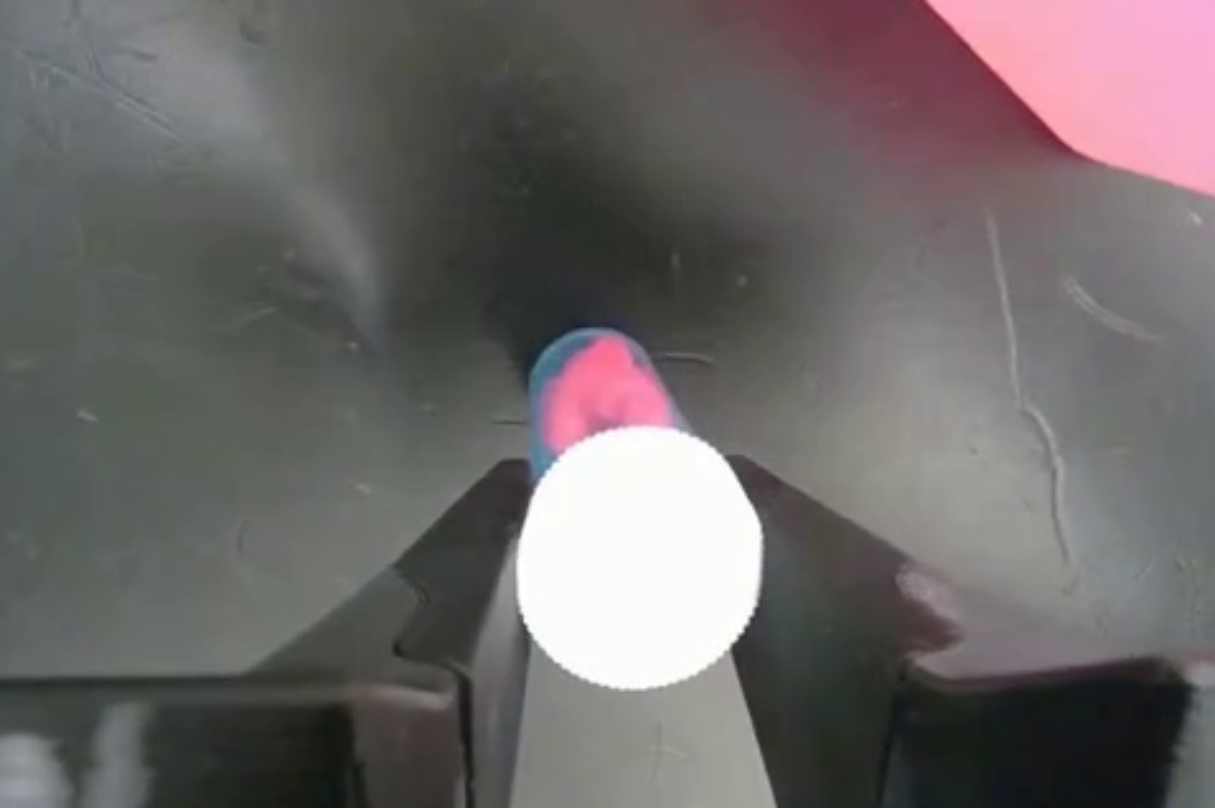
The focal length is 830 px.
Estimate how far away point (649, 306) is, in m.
0.140
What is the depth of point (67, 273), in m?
0.135
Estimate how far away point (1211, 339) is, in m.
0.145
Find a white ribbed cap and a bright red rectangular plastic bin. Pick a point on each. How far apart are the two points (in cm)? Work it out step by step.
White ribbed cap: at (641, 539), depth ≈ 8.0 cm
Bright red rectangular plastic bin: at (1170, 24), depth ≈ 8.4 cm
Difference across the image ≈ 7.5 cm
Depth difference = 8.4 - 8.0 = 0.4 cm
Straight-line distance = √(difference across the image² + depth difference²) = √(7.5² + 0.4²) = 7.5 cm
